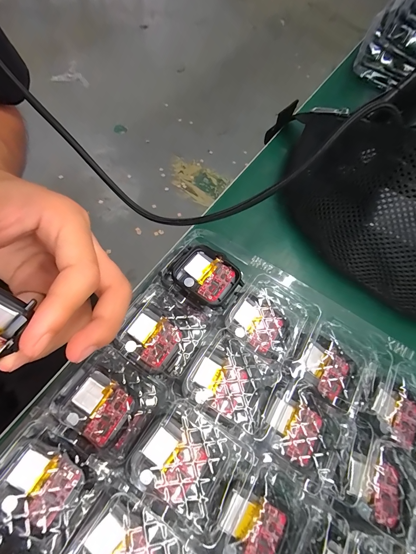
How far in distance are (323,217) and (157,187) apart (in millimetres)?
966

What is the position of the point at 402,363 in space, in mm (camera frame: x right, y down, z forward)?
(131, 58, 179)

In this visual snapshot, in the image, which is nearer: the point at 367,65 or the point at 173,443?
the point at 173,443

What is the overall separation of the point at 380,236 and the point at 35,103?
10.69 inches

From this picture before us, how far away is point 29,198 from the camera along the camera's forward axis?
0.466 feet

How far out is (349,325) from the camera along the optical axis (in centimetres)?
18.6

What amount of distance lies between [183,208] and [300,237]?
0.889 metres

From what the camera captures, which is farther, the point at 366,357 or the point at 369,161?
the point at 369,161

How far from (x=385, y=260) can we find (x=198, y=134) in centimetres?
126.7

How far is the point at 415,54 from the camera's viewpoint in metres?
0.329

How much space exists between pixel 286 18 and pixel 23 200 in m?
2.051

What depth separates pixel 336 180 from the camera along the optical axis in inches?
9.06

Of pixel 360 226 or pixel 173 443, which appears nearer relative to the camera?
pixel 173 443

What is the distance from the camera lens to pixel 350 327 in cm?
18.6

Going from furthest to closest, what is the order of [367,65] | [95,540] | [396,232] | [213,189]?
1. [213,189]
2. [367,65]
3. [396,232]
4. [95,540]

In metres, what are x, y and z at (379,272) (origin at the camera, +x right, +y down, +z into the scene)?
(0.144, -0.004, 0.222)

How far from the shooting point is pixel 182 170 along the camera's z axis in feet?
3.753

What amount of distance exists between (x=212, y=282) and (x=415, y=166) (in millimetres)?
166

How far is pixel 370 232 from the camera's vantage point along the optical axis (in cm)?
20.9

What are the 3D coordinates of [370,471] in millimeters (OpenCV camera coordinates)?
(93, 112, 152)

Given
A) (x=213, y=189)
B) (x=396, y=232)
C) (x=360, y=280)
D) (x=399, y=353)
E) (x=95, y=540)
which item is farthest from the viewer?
(x=213, y=189)

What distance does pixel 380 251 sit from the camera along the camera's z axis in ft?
0.697

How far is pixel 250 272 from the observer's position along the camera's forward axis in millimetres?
196
